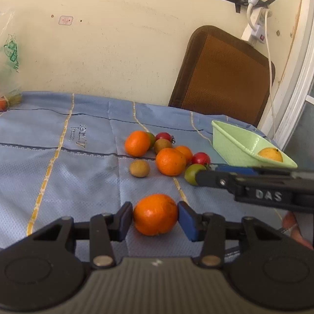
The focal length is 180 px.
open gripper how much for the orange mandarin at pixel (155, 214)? 3.4 centimeters.
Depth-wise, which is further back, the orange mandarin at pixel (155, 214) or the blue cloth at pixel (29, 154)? The blue cloth.
